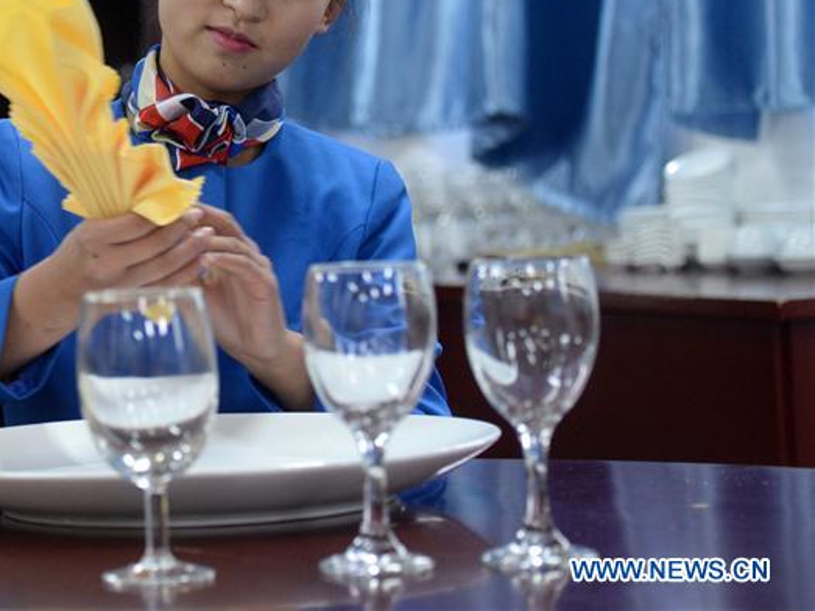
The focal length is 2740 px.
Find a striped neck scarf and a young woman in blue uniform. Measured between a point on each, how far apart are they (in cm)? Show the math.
Striped neck scarf: pixel (197, 117), depth ≈ 221.6 cm
Young woman in blue uniform: pixel (211, 120), depth ≈ 222.2 cm
Gap in the image plane ≈ 1.2 cm
Depth gap = 222.2 - 221.6 = 0.6 cm
Straight-line distance = sqrt(gap in the image plane^2 + depth gap^2) = sqrt(1.2^2 + 0.6^2) = 1.3 cm
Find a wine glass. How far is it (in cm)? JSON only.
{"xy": [370, 385], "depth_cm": 156.8}
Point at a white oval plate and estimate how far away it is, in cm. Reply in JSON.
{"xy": [214, 483], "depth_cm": 167.1}
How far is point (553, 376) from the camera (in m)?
1.59
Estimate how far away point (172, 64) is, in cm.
227.6
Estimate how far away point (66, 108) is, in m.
1.69
